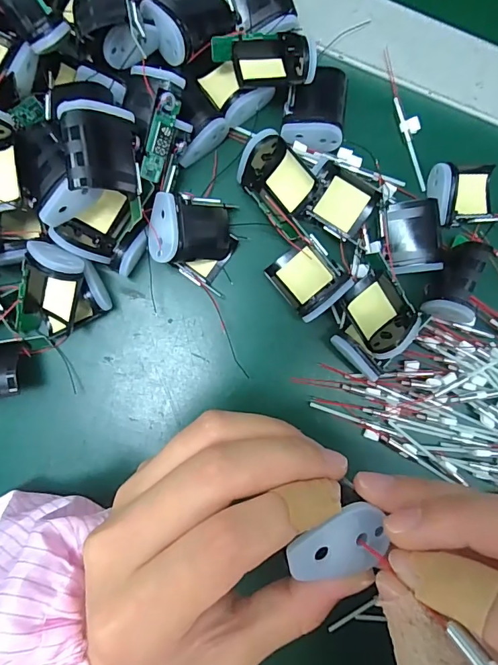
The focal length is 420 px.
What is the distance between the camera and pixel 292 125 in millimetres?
248

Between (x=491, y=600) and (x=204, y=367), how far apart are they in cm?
18.1

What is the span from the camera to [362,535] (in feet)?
0.46

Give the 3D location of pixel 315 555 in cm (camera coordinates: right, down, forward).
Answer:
(2.1, 7.1, 13.6)

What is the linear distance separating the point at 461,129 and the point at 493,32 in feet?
2.90

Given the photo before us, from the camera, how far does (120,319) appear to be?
0.26 metres

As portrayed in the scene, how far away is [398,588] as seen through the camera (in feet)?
0.40

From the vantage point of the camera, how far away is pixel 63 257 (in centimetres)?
21.8

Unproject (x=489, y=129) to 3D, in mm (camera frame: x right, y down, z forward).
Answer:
(152, -128, 268)

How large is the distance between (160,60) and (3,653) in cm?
28.9

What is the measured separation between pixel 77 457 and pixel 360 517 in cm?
17.7

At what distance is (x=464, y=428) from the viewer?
0.860 feet

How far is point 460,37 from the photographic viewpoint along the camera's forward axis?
0.27 m

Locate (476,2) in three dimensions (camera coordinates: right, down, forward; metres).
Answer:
(0.460, -0.668, 0.858)

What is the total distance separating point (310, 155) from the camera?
0.848 feet

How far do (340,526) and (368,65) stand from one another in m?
0.27

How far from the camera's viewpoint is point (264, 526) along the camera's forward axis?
0.403 ft

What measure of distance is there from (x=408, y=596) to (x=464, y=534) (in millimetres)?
24
